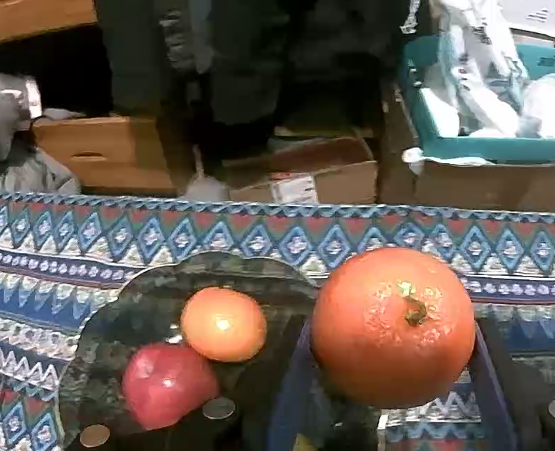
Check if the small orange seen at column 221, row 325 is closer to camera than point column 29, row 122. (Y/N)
Y
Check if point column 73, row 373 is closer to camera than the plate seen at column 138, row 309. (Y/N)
Y
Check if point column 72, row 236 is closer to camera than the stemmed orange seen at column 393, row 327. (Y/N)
N
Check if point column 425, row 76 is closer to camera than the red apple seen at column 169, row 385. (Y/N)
N
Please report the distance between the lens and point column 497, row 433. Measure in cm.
About 7.1 centimetres from the camera.
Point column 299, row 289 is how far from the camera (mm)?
Its depth is about 329 millimetres.
